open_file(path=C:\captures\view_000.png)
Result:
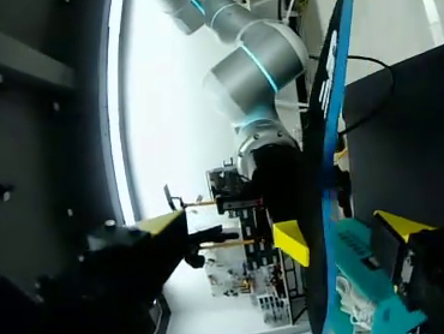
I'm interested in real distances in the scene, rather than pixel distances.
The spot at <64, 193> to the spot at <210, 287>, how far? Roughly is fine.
2.3 metres
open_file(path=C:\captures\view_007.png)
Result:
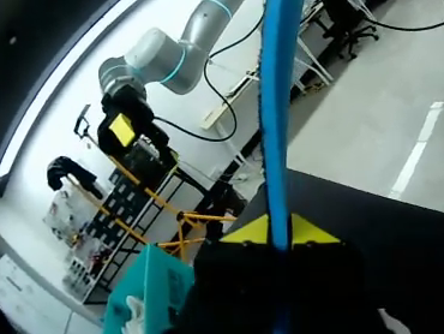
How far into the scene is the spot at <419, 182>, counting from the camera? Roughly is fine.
1.0 metres
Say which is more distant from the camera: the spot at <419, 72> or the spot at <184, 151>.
The spot at <184, 151>
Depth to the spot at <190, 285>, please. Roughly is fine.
0.6 metres
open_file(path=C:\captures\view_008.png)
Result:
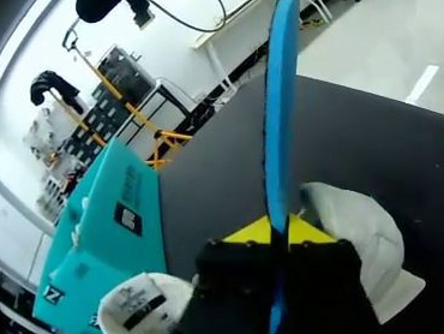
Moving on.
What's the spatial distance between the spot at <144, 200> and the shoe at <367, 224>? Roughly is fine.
0.5 metres
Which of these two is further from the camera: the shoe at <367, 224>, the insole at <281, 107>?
The shoe
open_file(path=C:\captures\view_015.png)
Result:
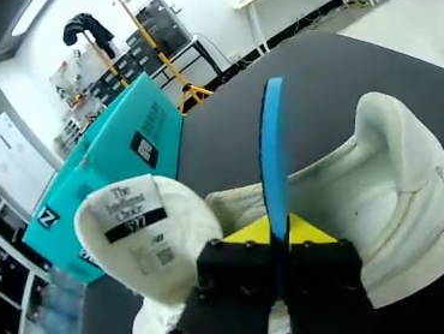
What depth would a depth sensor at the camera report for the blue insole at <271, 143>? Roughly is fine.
0.1 metres
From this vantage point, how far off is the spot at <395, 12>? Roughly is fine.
1.6 metres
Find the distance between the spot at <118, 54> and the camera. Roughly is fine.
2.3 metres
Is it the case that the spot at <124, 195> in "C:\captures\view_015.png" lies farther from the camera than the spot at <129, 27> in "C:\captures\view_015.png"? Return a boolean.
False
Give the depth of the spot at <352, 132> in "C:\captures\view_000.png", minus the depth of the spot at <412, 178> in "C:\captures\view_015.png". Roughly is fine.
0.6 metres
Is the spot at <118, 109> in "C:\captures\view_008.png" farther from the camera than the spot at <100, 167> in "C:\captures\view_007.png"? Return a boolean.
False
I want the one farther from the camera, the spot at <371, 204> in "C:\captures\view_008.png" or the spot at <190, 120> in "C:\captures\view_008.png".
The spot at <190, 120> in "C:\captures\view_008.png"
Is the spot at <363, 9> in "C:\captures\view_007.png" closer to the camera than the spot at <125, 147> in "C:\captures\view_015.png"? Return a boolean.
False
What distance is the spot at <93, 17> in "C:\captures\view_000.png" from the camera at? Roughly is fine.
2.6 metres
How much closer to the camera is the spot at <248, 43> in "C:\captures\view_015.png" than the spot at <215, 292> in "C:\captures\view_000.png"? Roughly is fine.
0.5 metres
